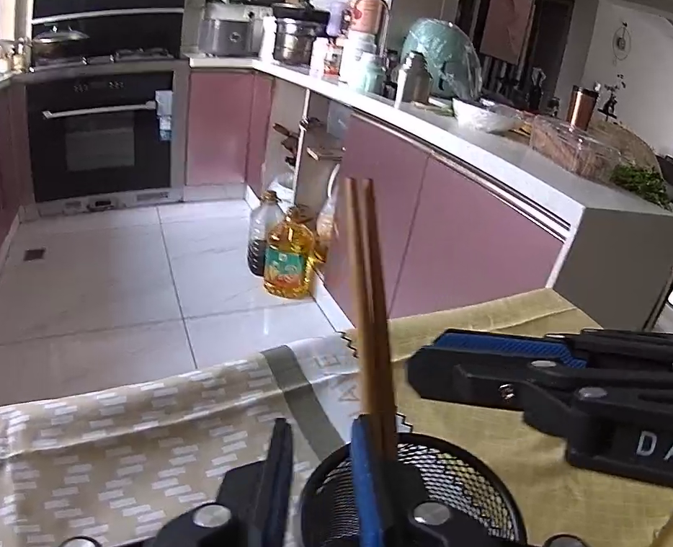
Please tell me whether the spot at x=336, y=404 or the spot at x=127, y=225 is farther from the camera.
The spot at x=127, y=225

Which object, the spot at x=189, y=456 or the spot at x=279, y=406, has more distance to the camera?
The spot at x=279, y=406

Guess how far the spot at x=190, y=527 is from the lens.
About 6.9cm

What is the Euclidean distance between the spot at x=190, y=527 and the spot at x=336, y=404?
About 24.3cm

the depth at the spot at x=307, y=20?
About 175.6cm

